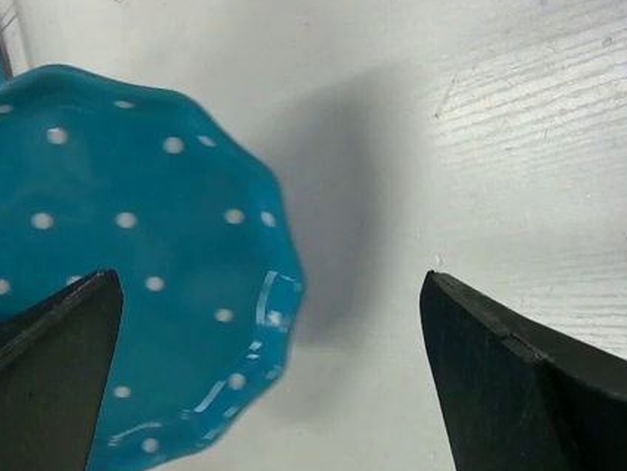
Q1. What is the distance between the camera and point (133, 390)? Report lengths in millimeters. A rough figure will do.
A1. approximately 277 mm

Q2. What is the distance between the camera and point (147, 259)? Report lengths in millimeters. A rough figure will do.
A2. approximately 258 mm

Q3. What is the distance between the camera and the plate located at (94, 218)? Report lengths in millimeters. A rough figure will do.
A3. approximately 245 mm

